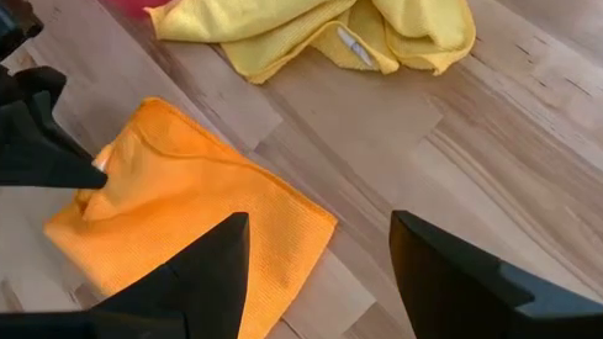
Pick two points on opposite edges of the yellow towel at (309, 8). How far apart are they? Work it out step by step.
Actual span ≈ 26.3 cm
Edge pixels: (152, 17), (465, 0)
Apparent span = √((465 − 152)² + (17 − 0)²) = 313 px
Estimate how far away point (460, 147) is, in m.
0.280
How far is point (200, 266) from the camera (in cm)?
7.2
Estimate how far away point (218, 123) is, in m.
0.329
